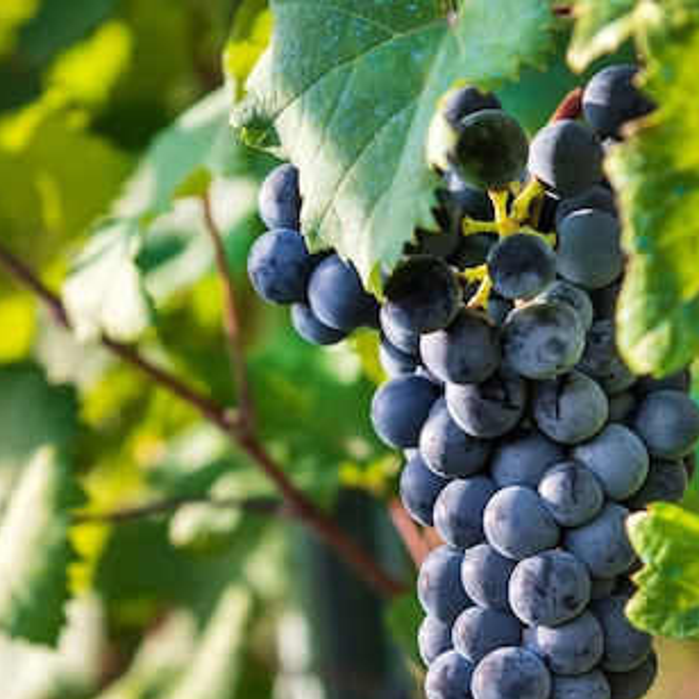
From the image, the width of the single grape near <489, 148> is estimated at 0.015 meters.
From where the picture was taken, the single grape near <489, 148> is about 0.437 meters away.
